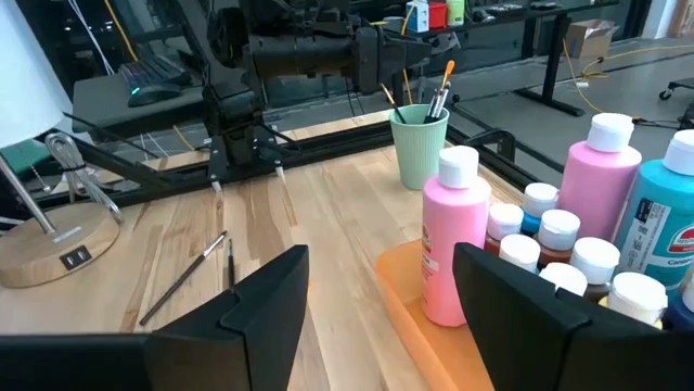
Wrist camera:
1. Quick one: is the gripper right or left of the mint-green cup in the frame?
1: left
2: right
1
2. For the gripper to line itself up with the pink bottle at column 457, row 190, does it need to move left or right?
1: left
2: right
2
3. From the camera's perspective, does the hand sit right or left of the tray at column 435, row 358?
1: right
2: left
2
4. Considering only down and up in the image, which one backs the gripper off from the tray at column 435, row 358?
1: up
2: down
1
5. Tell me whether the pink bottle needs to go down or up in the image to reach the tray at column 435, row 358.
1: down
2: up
1
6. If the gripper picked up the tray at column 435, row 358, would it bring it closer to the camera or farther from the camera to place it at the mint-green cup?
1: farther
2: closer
1
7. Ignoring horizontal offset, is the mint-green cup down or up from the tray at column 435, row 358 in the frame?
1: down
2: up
2
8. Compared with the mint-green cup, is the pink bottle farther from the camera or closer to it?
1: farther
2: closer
2
